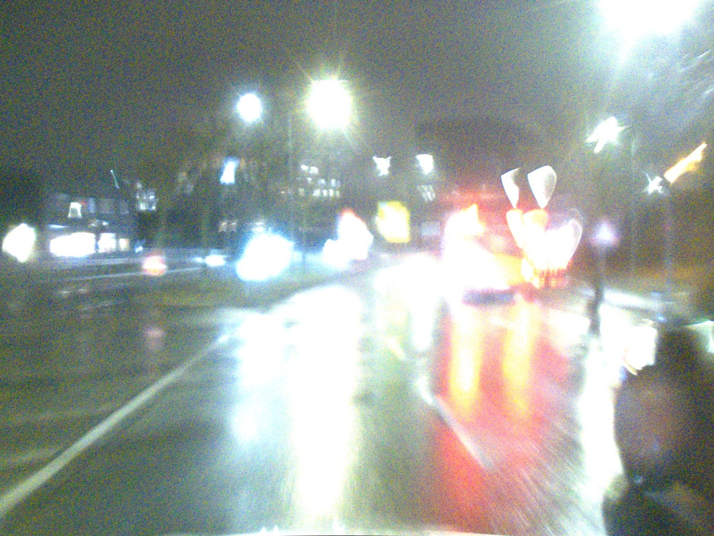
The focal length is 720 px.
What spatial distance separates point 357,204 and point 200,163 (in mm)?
52000

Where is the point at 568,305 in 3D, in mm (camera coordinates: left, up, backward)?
(-6989, -1193, -24080)

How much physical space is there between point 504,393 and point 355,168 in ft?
226

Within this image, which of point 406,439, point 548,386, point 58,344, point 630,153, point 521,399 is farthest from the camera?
point 630,153

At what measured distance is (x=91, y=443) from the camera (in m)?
5.80

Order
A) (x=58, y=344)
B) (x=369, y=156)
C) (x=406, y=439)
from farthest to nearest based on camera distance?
1. (x=369, y=156)
2. (x=58, y=344)
3. (x=406, y=439)

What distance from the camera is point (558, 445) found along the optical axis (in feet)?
20.6

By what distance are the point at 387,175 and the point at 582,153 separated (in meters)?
52.8

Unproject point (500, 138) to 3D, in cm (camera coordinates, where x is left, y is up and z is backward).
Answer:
(-729, 630, -3691)

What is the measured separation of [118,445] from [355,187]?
71452mm

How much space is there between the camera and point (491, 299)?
2840 centimetres

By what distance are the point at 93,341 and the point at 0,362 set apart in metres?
2.81

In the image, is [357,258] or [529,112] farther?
[357,258]

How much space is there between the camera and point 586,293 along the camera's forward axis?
28343 millimetres

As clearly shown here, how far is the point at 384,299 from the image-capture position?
77305 mm

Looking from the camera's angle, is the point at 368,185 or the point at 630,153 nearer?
the point at 630,153

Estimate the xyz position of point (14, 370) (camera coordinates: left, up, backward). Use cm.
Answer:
(437, -125, -909)

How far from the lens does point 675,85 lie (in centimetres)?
1622

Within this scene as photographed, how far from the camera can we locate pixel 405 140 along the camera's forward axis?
7584 cm

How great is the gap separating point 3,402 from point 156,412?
5.67 feet

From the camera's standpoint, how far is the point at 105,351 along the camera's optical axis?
36.5ft

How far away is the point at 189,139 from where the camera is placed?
23774mm

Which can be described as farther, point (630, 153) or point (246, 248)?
point (246, 248)
